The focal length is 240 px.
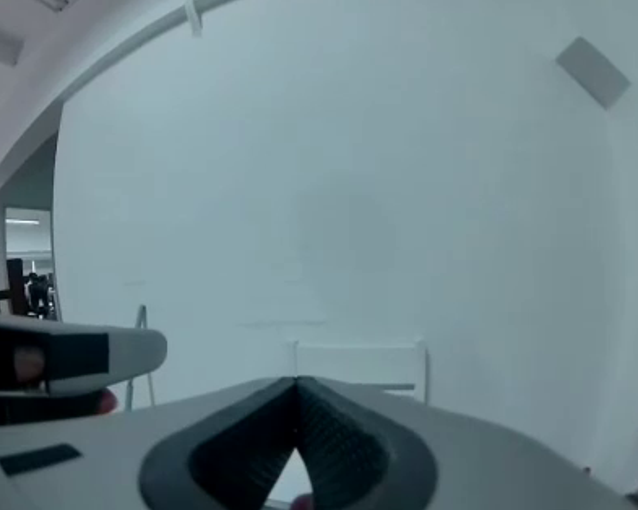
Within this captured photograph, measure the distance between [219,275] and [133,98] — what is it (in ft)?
2.700

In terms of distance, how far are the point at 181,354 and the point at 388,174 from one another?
32.83 inches

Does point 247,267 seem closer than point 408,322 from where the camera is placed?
No

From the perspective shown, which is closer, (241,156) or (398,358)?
(398,358)

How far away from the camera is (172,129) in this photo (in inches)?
27.06

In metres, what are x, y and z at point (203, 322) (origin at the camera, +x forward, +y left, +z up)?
(0.688, 0.350, -0.208)

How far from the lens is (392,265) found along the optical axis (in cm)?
58.3

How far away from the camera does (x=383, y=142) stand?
0.575 metres

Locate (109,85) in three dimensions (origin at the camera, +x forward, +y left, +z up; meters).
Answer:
(0.753, 0.941, 0.782)

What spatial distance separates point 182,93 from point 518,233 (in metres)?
1.095

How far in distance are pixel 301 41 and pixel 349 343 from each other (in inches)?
34.66

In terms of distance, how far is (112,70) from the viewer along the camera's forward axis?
750 millimetres

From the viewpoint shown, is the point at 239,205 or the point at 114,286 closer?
the point at 239,205

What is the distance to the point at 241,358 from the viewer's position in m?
0.668

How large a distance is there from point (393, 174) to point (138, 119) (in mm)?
927

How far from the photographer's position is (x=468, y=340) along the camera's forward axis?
55.1cm

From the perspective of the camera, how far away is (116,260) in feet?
2.475

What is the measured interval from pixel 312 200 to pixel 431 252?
317 mm

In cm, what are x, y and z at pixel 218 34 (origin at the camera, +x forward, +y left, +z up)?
(64.8, 34.2, 78.3)

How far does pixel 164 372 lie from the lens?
2.403 feet

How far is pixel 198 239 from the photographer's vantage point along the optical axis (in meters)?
0.679
